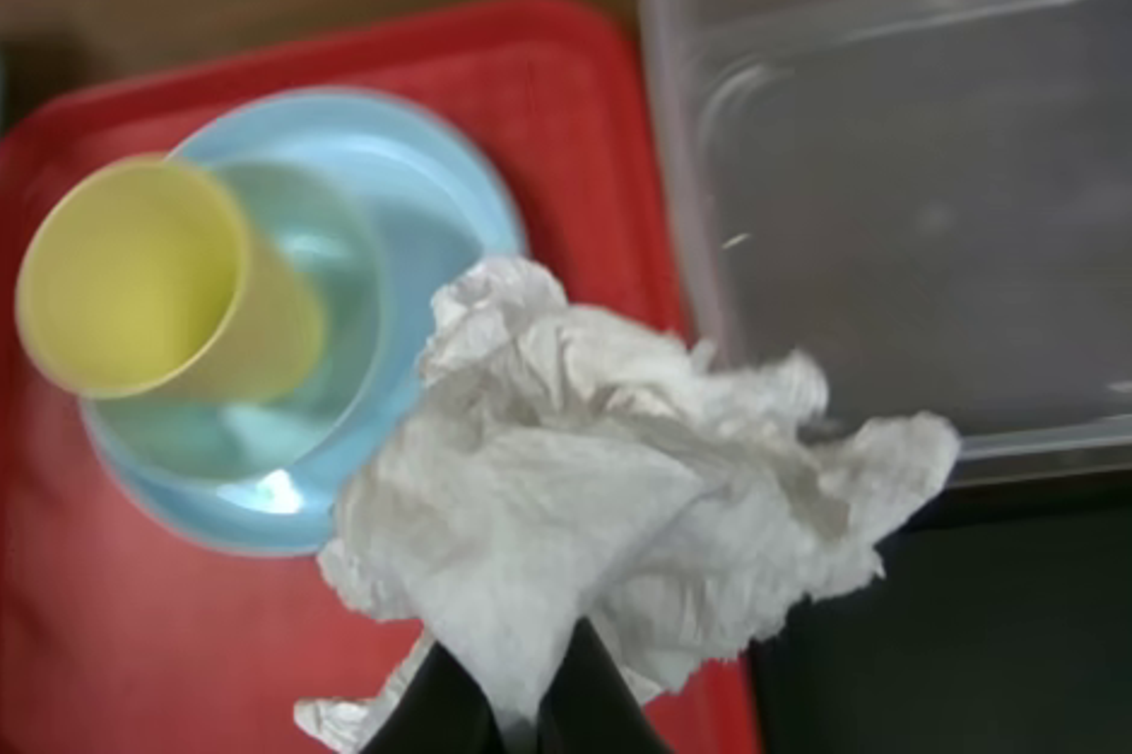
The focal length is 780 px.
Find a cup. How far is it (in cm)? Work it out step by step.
Location: (169, 309)
Edges: (167, 396), (176, 163)
Size in pixels = √((176 - 167)² + (396 - 163)²) = 233 px
True size ≈ 7.2 cm
Depth = focal length · true size / size in pixels = 780 · 7.2 / 233 = 24.1 cm
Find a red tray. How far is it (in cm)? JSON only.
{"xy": [136, 644], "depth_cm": 29.8}
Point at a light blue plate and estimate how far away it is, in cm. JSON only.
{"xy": [357, 138], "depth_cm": 32.8}
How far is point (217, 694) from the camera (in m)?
0.288
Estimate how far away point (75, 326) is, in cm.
23.7
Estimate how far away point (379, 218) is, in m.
0.323
